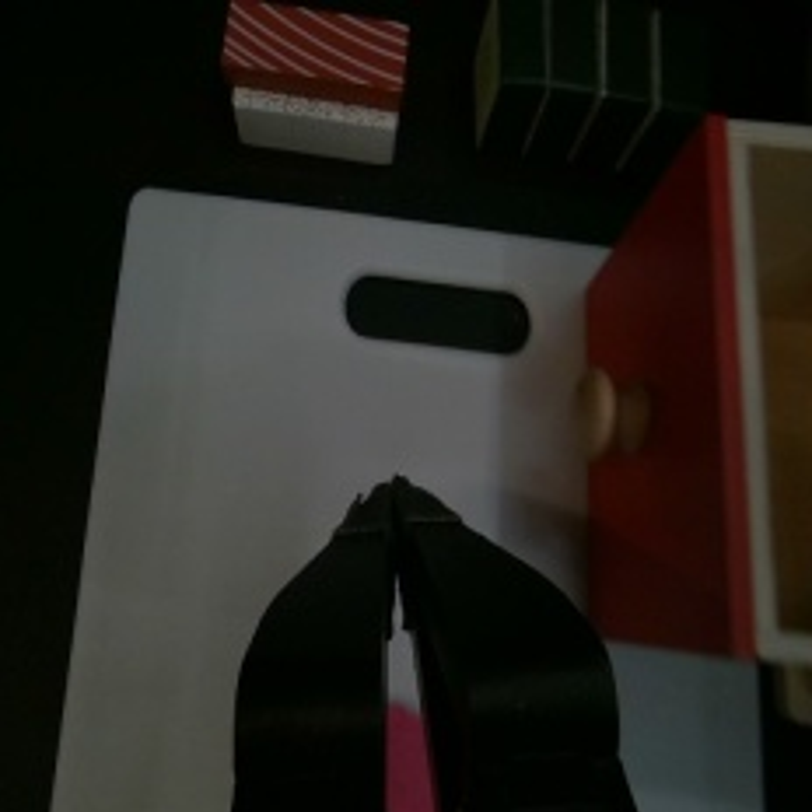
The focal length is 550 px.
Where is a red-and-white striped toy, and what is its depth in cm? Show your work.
Position in the image: (313, 33)
Edge pixels: (226, 69), (399, 95)
Span in the image = √((399 − 226)² + (95 − 69)²) = 175 px
Actual span ≈ 6.7 cm
Depth = focal length × actual span ÷ span in the image = 550 × 6.7 ÷ 175 = 21.1 cm
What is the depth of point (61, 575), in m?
0.202
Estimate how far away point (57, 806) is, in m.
0.186
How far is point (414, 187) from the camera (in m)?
0.229
